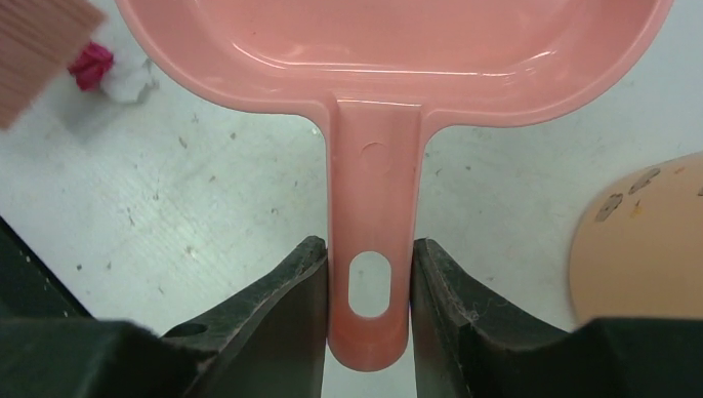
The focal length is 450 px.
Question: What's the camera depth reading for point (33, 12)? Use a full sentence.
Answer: The distance between the camera and point (33, 12) comes out to 30.2 cm.

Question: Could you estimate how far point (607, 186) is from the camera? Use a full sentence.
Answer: The depth of point (607, 186) is 42.5 cm.

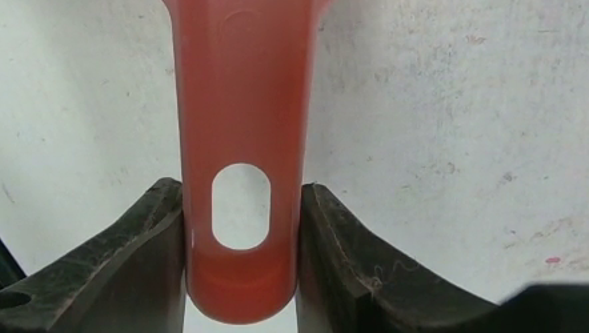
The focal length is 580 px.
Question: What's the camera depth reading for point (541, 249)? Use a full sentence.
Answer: The distance between the camera and point (541, 249) comes out to 23.4 cm.

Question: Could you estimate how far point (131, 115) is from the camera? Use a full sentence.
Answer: The depth of point (131, 115) is 18.6 cm.

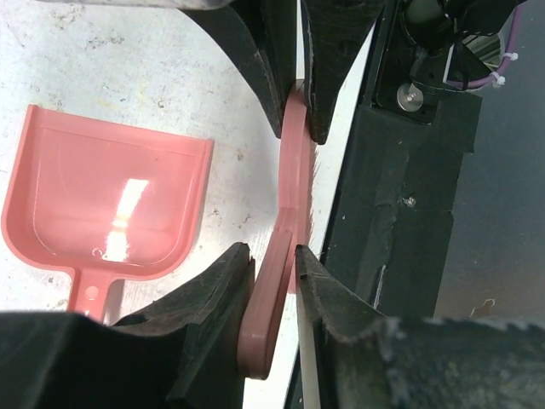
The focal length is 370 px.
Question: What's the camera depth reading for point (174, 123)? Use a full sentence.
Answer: The distance between the camera and point (174, 123) comes out to 32.9 cm.

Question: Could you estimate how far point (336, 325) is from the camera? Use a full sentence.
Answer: The depth of point (336, 325) is 6.7 cm.

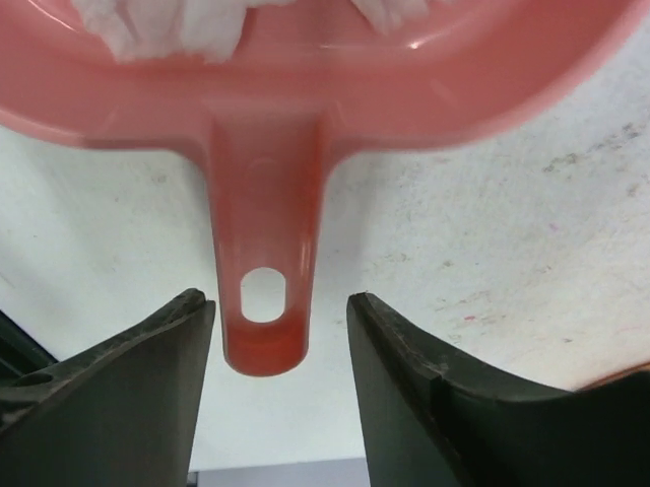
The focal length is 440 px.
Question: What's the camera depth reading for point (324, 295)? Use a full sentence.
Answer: The distance between the camera and point (324, 295) comes out to 20.0 cm.

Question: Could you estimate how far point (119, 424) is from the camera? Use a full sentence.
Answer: The depth of point (119, 424) is 6.4 cm.

